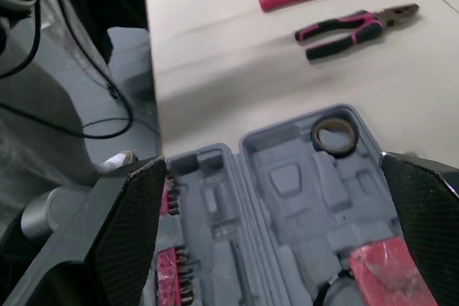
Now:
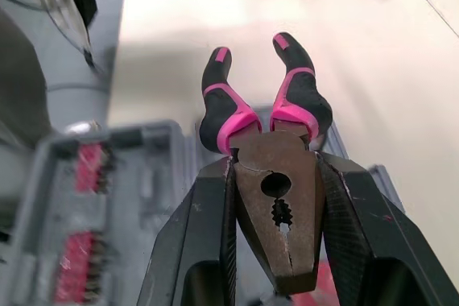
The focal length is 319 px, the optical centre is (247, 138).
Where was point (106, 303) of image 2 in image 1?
[200, 303]
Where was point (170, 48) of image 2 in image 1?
[202, 78]
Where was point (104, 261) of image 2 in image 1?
[189, 269]
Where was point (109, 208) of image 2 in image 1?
[183, 225]
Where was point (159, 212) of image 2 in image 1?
[226, 223]
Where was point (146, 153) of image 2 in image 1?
[203, 174]
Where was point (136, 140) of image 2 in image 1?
[192, 164]
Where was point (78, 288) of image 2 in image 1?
[174, 294]
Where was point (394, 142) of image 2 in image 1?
[420, 128]
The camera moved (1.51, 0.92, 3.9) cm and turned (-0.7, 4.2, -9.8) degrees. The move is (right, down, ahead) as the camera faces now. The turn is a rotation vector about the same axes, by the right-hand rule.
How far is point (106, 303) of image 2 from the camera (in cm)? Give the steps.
In image 1: (200, 303)
Lens distortion: small
Corrected for the turn = (200, 303) rotated by (0.7, -4.2, 9.8) degrees = (149, 288)
Disparity in x = 149 - 106 = 43 px
Pixels from centre = 149 - 247 = -98 px
Depth = (focal length * move right - pixels from centre * move ahead) / disparity = (319 * 1.51 - (-98) * 3.9) / 43 = (481.69 - (-382.2)) / 43 = 863.89 / 43 = 20.1 cm
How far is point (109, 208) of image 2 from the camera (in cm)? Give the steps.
In image 1: (183, 225)
Lens distortion: small
Corrected for the turn = (183, 225) rotated by (0.7, -4.2, 9.8) degrees = (145, 208)
Disparity in x = 145 - 109 = 36 px
Pixels from centre = 145 - 247 = -102 px
Depth = (focal length * move right - pixels from centre * move ahead) / disparity = (319 * 1.51 - (-102) * 3.9) / 36 = (481.69 - (-397.8)) / 36 = 879.49 / 36 = 24.4 cm
